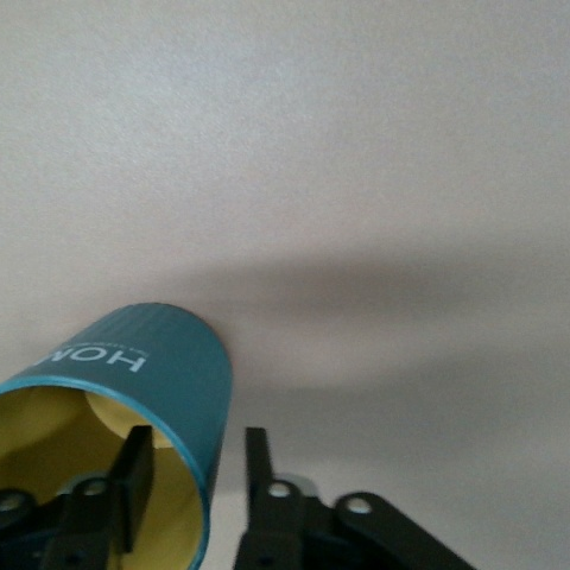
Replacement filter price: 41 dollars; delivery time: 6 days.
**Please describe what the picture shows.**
The picture shows a blue cup with a yellow interior and white lettering lying on a plain pale surface, with the black jaws of a gripper at the lower edge.

**Relative to where the hand is now, is the cup at pixel <151, 369> left or right?**
To center on the cup at pixel <151, 369>, the arm must translate left.

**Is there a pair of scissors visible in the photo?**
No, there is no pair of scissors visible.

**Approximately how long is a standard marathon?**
A standard marathon is approximately 42.2 kilometres long.

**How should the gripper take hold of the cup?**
Grip its rim or wall gently.

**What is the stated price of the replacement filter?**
41 dollars

